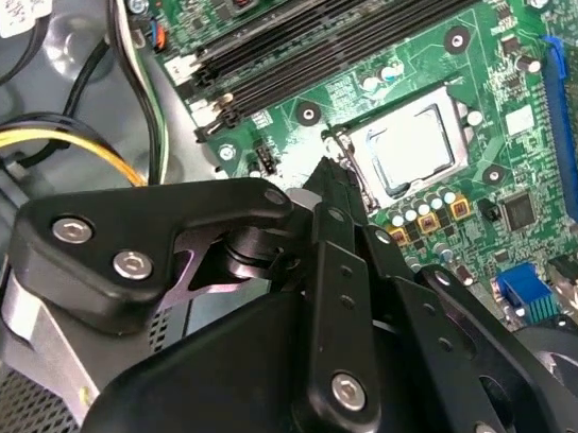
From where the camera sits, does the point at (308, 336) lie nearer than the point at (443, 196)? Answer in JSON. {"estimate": true}
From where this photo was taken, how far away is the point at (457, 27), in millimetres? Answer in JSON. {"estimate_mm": 185}
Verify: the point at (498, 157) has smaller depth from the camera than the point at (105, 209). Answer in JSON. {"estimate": false}
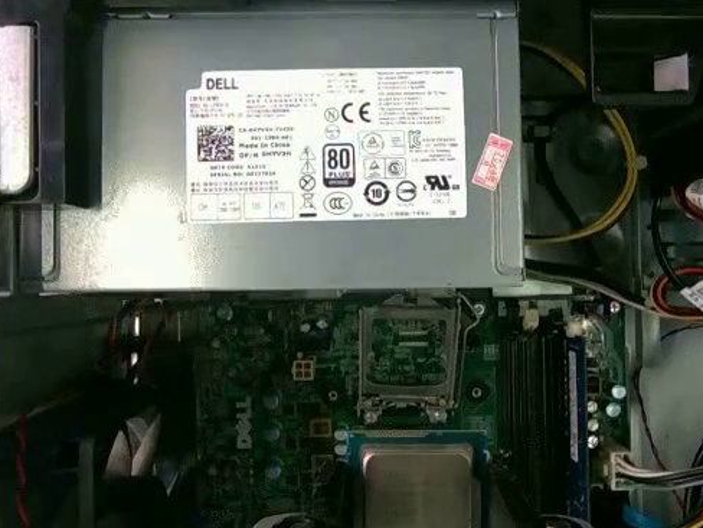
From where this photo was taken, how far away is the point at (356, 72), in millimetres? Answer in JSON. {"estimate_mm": 159}
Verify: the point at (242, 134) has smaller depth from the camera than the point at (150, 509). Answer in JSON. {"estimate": true}
